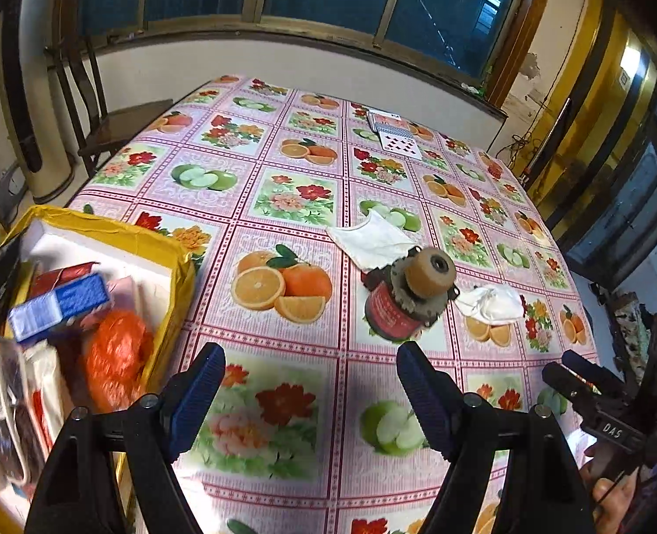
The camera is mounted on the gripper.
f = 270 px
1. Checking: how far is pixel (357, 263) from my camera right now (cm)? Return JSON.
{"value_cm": 27.4}
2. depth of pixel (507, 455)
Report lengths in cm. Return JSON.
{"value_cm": 18.1}
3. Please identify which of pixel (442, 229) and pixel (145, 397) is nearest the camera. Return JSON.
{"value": "pixel (145, 397)"}
